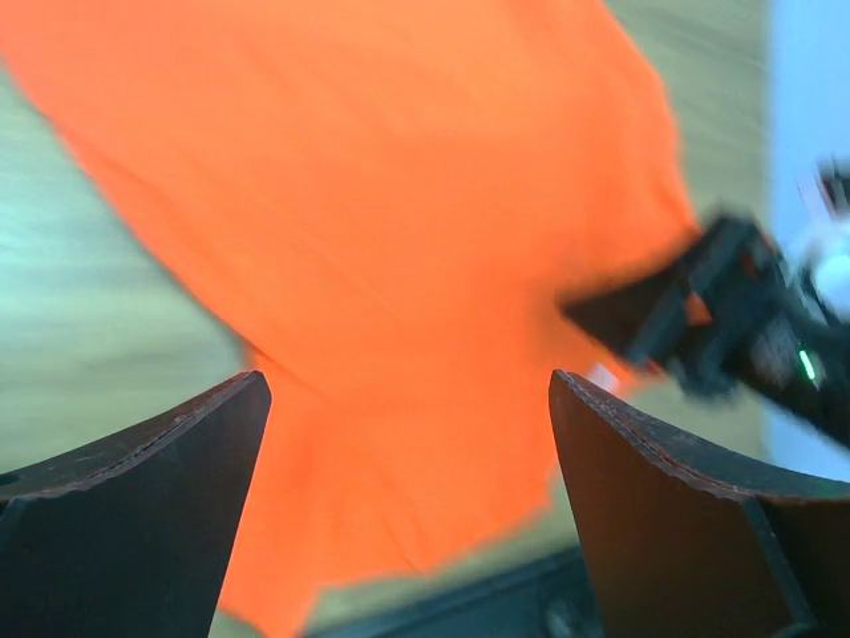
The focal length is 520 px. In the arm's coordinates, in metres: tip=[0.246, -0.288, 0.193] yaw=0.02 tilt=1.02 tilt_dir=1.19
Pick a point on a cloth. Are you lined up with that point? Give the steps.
Cloth: at (379, 182)
Spot straight below the gripper: (256, 359)
Error right in the image ≈ 0.075 m
Error up in the image ≈ 0.112 m
Image right, in the arm's axes = (cos(yaw), sin(yaw)) = (cos(0.02), sin(0.02)) = (1.000, 0.020)
Image up, in the arm's axes = (-sin(yaw), cos(yaw)) = (-0.020, 1.000)
Move = error right × image right + error up × image up = 0.075 × (1.000, 0.020) + 0.112 × (-0.020, 1.000) = (0.073, 0.114) m
New position = tip + move = (0.246, -0.288) + (0.073, 0.114) = (0.319, -0.174) m
Length of the move = √(0.073² + 0.114²) = 0.135 m
Lined up (within 0.02 m)? 0.135 ≥ 0.02, so no
